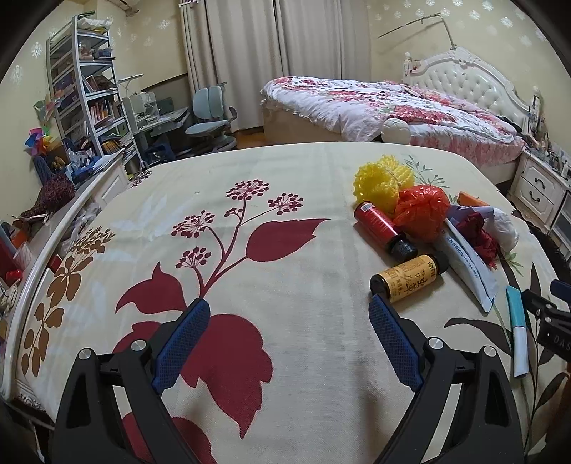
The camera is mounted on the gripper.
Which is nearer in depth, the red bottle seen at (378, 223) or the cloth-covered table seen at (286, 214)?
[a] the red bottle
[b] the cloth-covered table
a
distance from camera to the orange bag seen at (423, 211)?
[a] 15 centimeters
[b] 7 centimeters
a
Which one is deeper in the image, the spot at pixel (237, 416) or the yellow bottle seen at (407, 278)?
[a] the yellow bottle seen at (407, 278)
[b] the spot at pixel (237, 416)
a
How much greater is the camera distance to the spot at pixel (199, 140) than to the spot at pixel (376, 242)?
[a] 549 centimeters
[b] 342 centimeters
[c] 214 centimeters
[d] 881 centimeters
c
